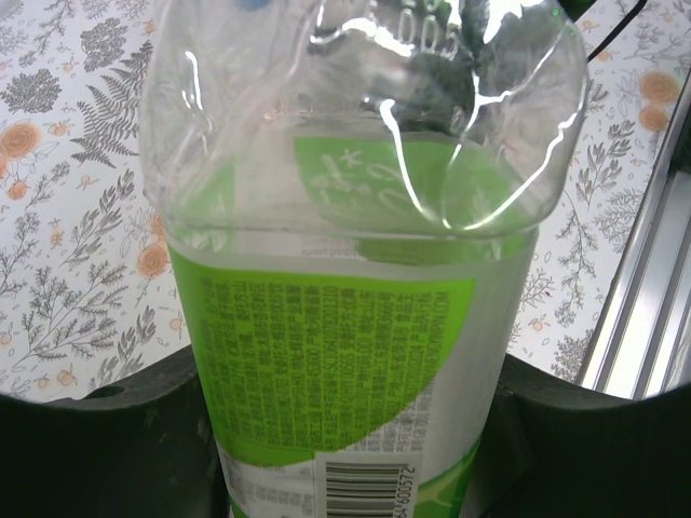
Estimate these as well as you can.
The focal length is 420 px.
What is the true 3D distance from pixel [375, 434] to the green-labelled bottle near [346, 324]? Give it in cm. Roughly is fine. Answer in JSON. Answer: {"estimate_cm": 2}
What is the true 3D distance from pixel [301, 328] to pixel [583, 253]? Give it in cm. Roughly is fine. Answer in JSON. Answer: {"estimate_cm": 39}
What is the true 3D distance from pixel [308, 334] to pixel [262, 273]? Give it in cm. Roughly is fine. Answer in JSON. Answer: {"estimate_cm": 1}
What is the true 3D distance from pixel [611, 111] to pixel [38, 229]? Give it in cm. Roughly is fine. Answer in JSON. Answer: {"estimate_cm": 58}
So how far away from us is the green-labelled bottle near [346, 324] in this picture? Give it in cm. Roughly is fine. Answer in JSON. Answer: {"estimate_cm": 6}
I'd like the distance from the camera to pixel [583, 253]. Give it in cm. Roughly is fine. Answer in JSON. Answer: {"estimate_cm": 38}
